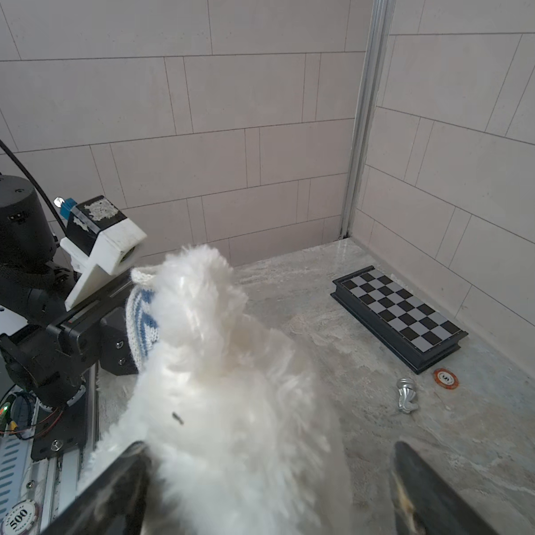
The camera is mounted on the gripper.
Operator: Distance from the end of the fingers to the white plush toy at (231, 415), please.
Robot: Close to 16 mm.
